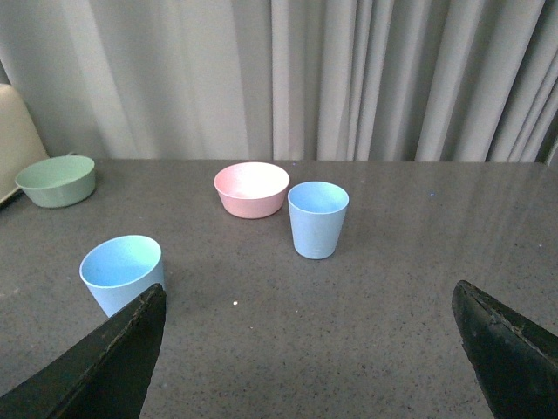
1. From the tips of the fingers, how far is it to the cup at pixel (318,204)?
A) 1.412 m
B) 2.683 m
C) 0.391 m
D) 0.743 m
C)
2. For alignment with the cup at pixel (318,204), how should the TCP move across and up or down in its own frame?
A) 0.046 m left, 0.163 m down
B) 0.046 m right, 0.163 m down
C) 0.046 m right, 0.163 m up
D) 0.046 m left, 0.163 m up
B)
